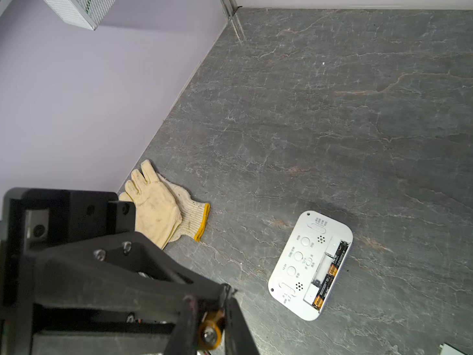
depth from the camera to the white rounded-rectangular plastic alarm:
309mm
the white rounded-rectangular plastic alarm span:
134mm
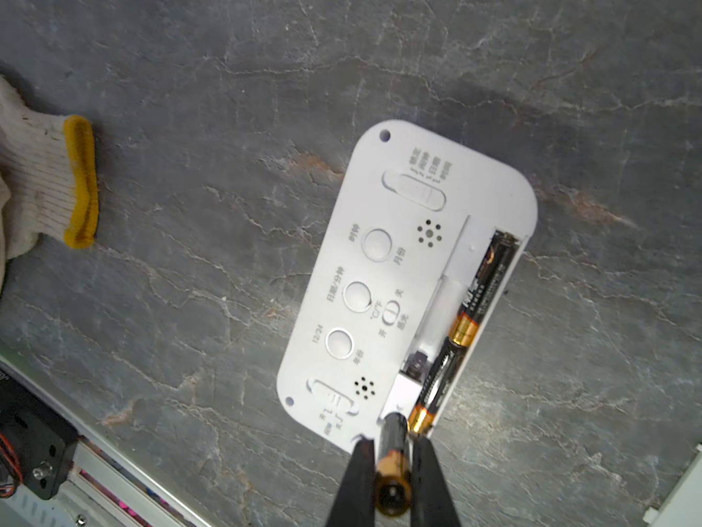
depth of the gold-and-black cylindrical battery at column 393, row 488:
83mm
